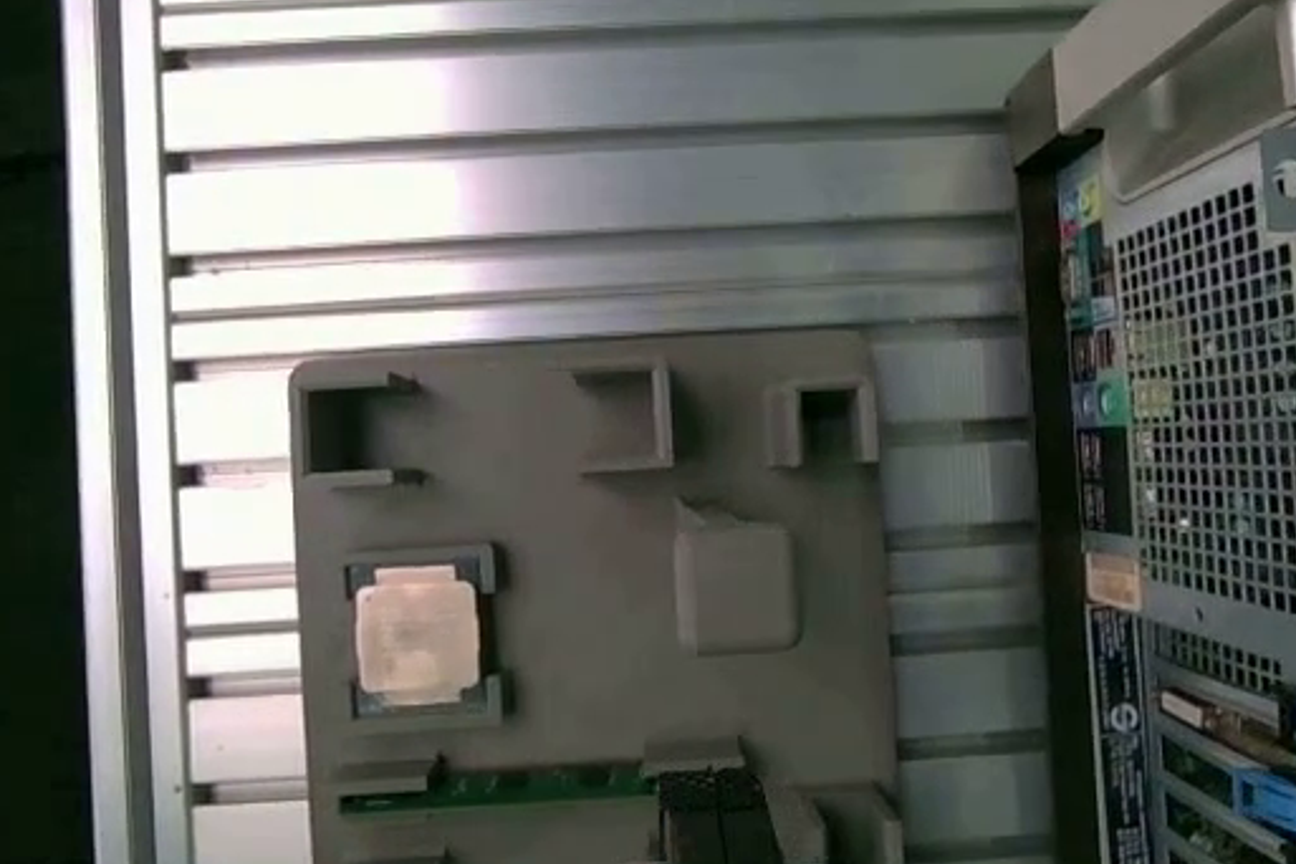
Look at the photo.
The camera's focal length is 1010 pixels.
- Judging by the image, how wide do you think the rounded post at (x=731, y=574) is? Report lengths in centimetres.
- 2.8 centimetres
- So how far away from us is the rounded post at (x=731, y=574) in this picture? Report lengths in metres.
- 0.234 metres
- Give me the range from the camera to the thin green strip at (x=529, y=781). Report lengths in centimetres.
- 35.7 centimetres
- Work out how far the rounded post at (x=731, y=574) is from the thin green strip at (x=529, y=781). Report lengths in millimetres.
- 166 millimetres
